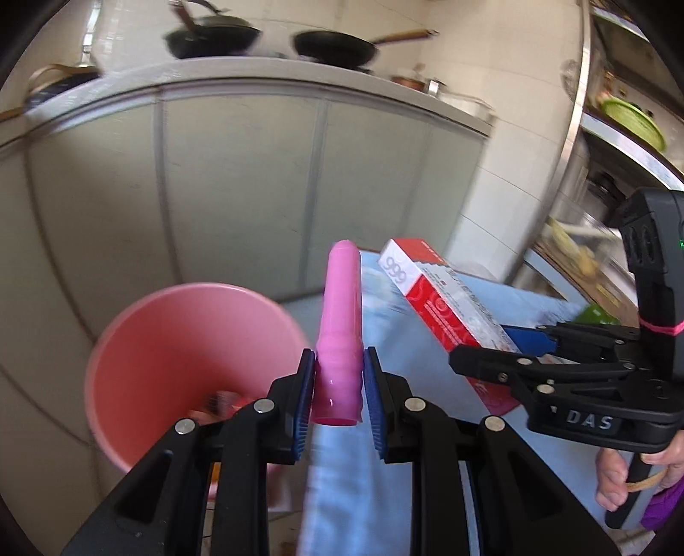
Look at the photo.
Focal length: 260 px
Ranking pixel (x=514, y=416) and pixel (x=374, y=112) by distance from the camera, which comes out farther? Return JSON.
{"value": "pixel (x=374, y=112)"}
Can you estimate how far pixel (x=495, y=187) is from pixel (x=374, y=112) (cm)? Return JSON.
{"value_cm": 64.9}
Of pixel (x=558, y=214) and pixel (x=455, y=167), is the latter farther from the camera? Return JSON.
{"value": true}
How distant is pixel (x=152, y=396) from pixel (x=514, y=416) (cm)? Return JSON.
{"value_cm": 41.7}
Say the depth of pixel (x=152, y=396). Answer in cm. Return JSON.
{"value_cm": 24.4}
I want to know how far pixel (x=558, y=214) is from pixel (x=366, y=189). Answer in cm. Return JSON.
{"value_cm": 57.3}
